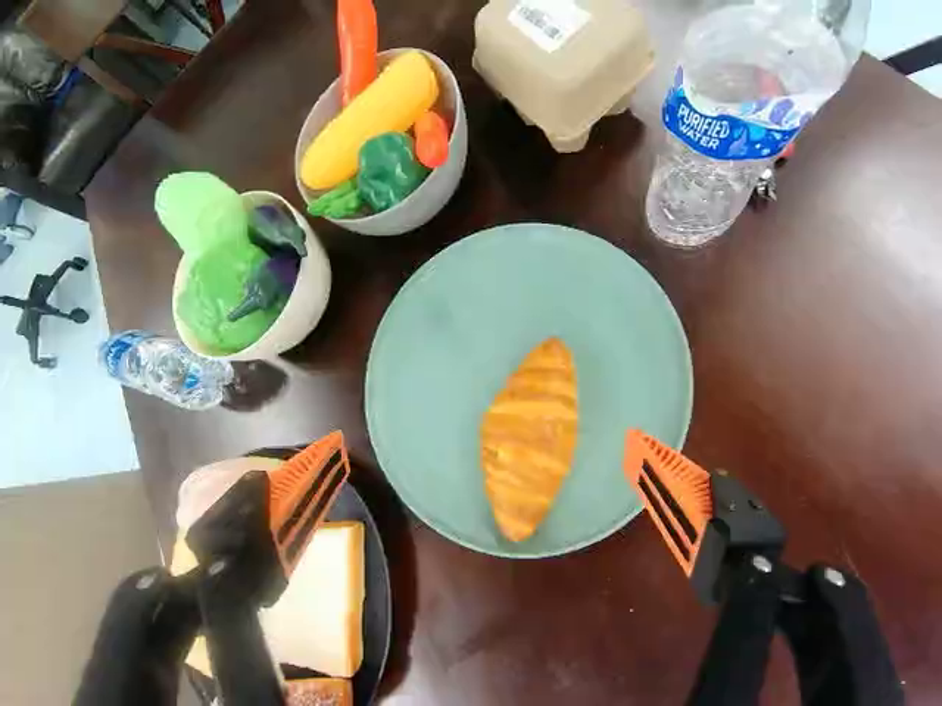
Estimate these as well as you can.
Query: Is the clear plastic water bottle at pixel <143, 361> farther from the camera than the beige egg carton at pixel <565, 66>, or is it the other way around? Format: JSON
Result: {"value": "clear plastic water bottle"}
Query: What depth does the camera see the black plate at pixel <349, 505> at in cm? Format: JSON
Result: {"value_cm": 30.4}
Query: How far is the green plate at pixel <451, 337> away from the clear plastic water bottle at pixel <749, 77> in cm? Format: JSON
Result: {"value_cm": 23.4}
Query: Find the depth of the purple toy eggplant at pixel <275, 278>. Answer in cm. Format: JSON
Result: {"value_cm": 28.3}
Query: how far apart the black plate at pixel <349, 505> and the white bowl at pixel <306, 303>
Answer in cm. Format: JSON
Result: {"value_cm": 18.2}
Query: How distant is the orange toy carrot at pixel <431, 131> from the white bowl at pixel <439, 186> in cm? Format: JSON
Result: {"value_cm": 3.9}
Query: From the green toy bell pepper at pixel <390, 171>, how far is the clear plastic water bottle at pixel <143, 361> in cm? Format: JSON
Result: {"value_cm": 32.7}
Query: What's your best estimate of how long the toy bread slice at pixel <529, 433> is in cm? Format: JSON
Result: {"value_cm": 12.7}
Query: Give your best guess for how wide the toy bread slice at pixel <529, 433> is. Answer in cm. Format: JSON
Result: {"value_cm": 6.5}
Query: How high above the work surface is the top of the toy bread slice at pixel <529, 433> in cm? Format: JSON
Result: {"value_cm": 4.6}
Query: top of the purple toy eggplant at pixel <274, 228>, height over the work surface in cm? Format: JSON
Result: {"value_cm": 8.3}
